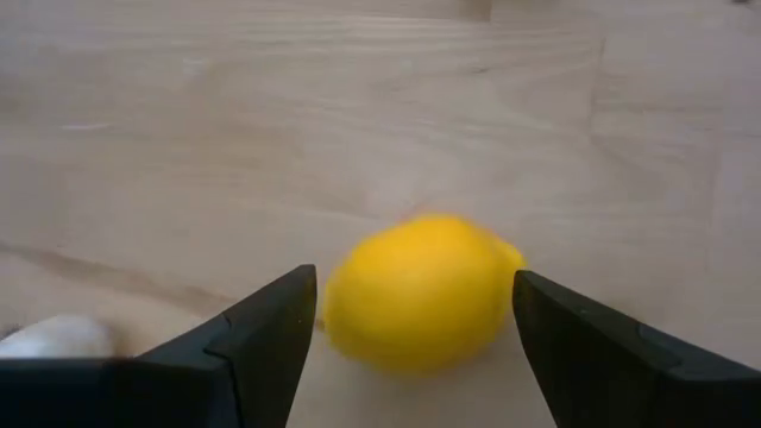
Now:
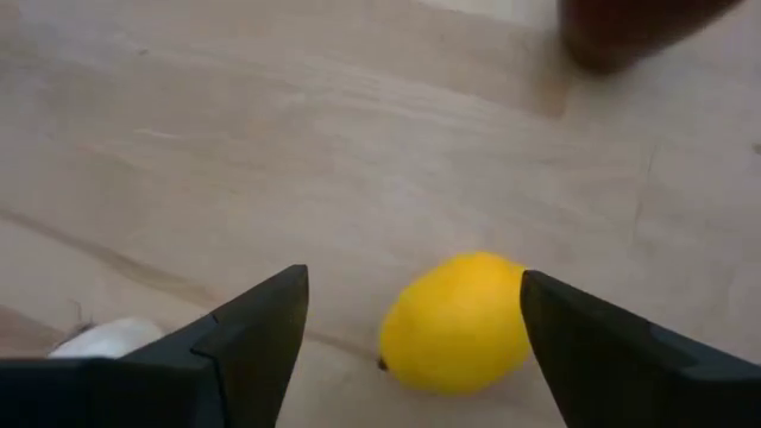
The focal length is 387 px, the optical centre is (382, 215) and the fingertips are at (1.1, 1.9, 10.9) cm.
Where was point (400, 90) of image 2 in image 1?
[312, 27]
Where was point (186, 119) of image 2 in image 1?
[104, 106]
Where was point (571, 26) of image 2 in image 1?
out of view
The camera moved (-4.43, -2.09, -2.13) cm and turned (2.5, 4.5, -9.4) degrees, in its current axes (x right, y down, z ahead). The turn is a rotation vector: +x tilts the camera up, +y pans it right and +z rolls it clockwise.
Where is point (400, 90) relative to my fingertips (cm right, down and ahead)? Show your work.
Same point in image 1: (312, 27)
Lens distortion: small
Without the rotation = (312, 27) rotated by (-2.5, -4.5, 9.4) degrees = (312, 34)
Shift in x = 312 - 400 = -88 px
Pixels from centre = 312 - 382 = -70 px
Depth = (focal length * move right - pixels from centre * move ahead) / shift = (387 * (-4.43) - (-70) * (-2.13)) / (-88) = (-1714.41 - 149.1) / (-88) = -1863.51 / (-88) = 21.2 cm
Right of the camera = (x - centre x) * depth / focal length = (400 - 382) * 21.2 / 387 = 1.0 cm
Down from the camera = (y - centre y) * depth / focal length = (90 - 215) * 21.2 / 387 = -6.8 cm
From the fingertips = (right, down, depth) - fingertips = (1.0, -6.8, 21.2) - (1.1, 1.9, 10.9) = (-0.1, -8.7, 10.3) cm
Between the fingers? no
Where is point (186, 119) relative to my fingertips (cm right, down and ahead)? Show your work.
Same point in image 1: (104, 106)
Lens distortion: small
Without the rotation = (104, 106) rotated by (-2.5, -4.5, 9.4) degrees = (81, 70)
Shift in x = 81 - 186 = -105 px
Pixels from centre = 81 - 382 = -301 px
Depth = (focal length * move right - pixels from centre * move ahead) / shift = (387 * (-4.43) - (-301) * (-2.13)) / (-105) = (-1714.41 - 641.13) / (-105) = -2355.54 / (-105) = 22.4 cm
Right of the camera ~ -11.5 cm
Down from the camera ~ -5.6 cm
From the fingertips = (right, down, depth) - fingertips = (-11.5, -5.6, 22.4) - (1.1, 1.9, 10.9) = (-12.6, -7.5, 11.5) cm
Between the fingers? no
